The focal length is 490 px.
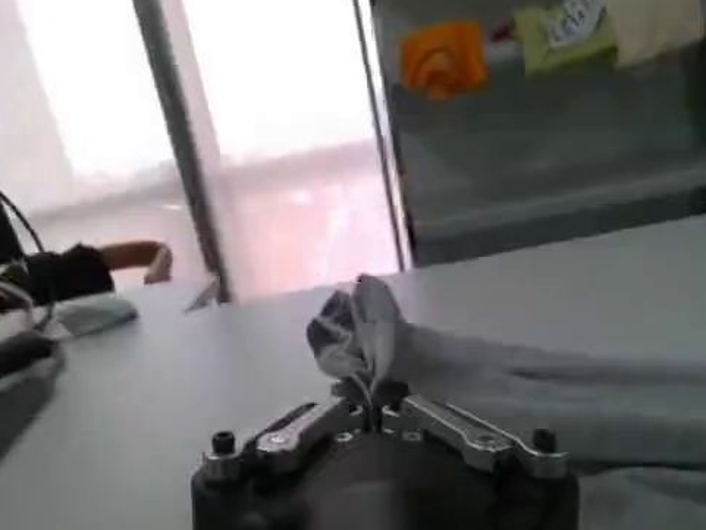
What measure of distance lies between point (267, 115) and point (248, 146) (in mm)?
130

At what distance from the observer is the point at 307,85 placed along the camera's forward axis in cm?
165.4

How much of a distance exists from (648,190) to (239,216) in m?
1.292

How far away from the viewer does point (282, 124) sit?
1697mm

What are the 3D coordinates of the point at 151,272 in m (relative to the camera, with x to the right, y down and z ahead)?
(-0.566, 0.020, 1.342)

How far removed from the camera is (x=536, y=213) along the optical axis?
3.780 feet

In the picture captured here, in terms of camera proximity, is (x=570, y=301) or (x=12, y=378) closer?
(x=570, y=301)

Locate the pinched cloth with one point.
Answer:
[360, 339]

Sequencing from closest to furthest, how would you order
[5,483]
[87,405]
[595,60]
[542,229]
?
[5,483], [87,405], [595,60], [542,229]

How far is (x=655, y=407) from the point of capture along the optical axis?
0.288 meters

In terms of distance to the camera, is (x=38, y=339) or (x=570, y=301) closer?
(x=570, y=301)

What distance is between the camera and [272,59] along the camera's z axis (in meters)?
1.641

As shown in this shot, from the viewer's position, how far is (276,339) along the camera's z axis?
0.506 m

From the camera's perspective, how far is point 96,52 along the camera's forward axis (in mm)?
1678

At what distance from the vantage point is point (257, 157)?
68.49 inches

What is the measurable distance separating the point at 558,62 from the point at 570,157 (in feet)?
1.647

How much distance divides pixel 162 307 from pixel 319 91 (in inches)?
46.03

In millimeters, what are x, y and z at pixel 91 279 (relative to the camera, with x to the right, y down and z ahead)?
(-882, 49, 1601)
